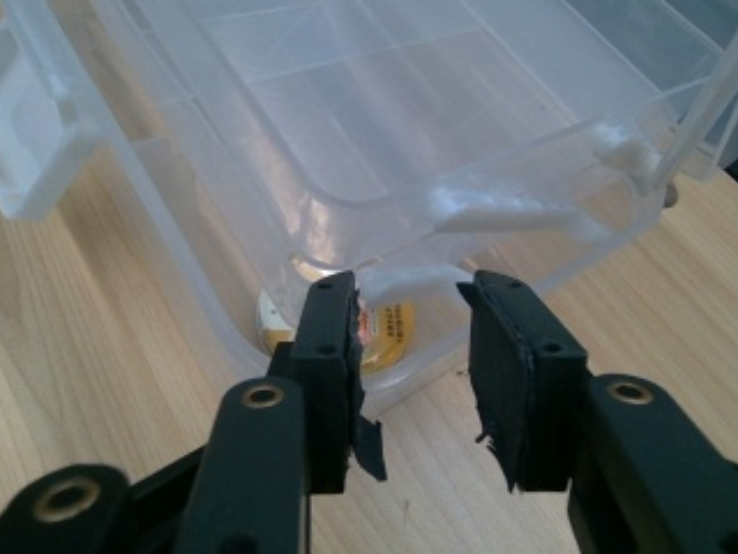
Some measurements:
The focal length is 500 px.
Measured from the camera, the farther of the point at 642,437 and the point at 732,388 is the point at 732,388.
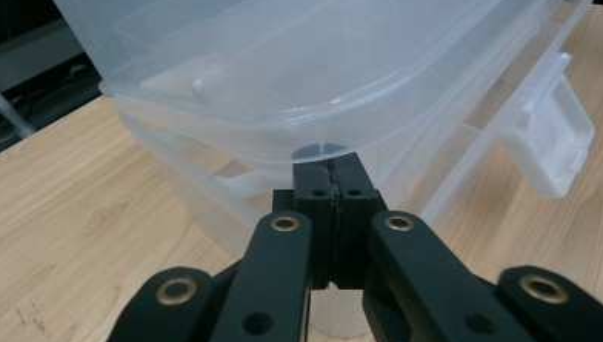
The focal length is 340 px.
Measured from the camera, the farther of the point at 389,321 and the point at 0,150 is the point at 0,150.
